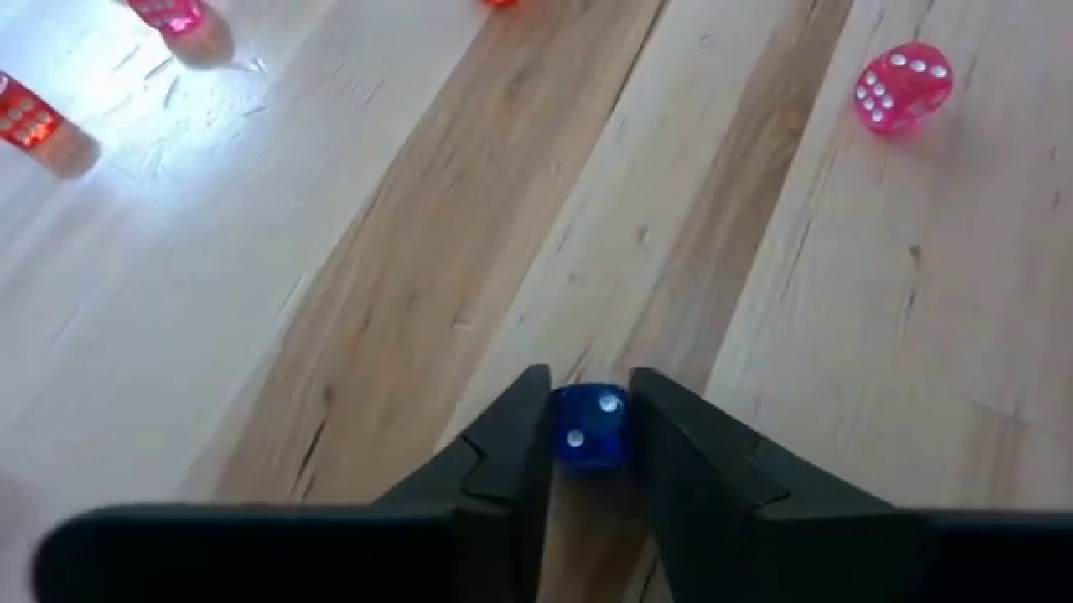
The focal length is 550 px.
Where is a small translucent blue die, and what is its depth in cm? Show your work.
Location: (589, 426)
Endpoints: (590, 382), (590, 473)
Size in the image = 473 − 382 = 91 px
Actual size ≈ 1.5 cm
Depth = focal length × actual size / size in the image = 550 × 1.5 / 91 = 9.1 cm
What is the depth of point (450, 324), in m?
0.10
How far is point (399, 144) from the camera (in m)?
0.12
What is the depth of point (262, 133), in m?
0.12
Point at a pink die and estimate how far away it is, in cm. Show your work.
Location: (901, 87)
Endpoints: (863, 123), (939, 52)
Size in the image = √((939 − 863)² + (123 − 52)²) = 104 px
Actual size ≈ 2.2 cm
Depth = focal length × actual size / size in the image = 550 × 2.2 / 104 = 11.6 cm
